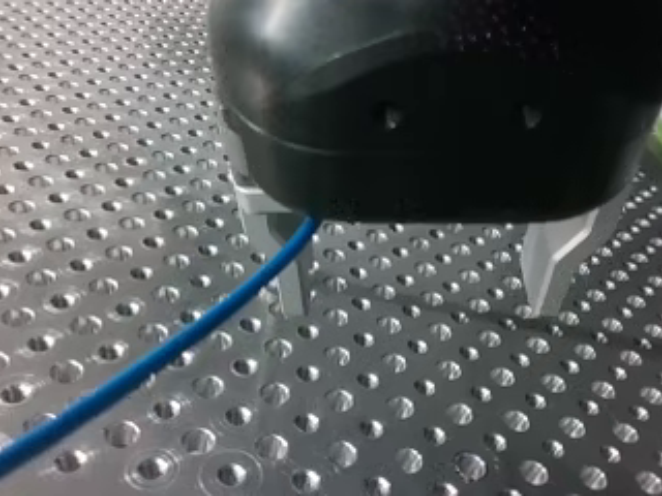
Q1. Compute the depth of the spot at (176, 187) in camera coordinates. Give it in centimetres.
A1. Approximately 28.3 centimetres.

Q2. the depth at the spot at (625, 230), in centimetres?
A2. That's 33.7 centimetres.

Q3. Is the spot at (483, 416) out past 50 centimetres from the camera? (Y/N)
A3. N

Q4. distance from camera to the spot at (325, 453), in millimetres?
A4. Depth: 179 millimetres.

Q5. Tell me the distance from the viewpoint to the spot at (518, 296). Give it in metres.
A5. Approximately 0.263 metres.

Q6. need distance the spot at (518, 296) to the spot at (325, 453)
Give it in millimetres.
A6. About 123 millimetres, straight-line.

